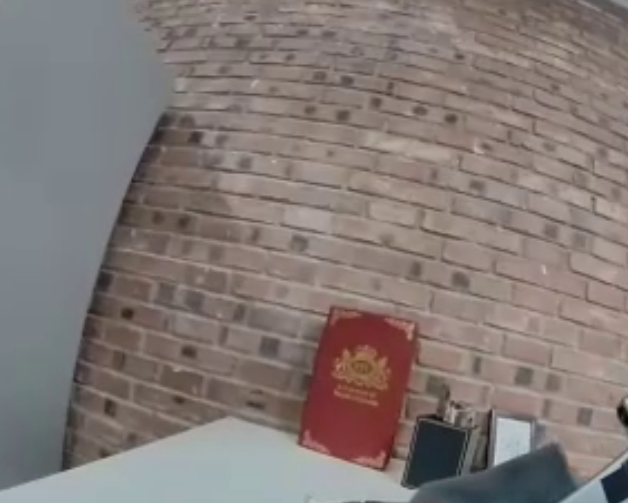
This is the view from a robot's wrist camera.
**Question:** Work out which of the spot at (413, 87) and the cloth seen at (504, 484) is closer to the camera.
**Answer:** The cloth seen at (504, 484) is closer.

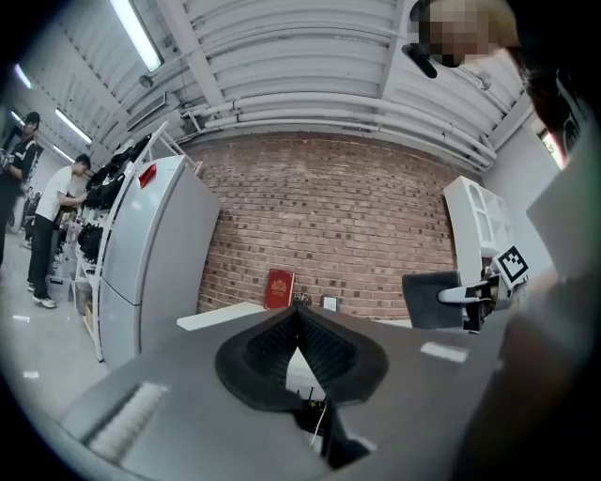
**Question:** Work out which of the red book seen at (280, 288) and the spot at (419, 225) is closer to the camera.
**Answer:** The red book seen at (280, 288) is closer.

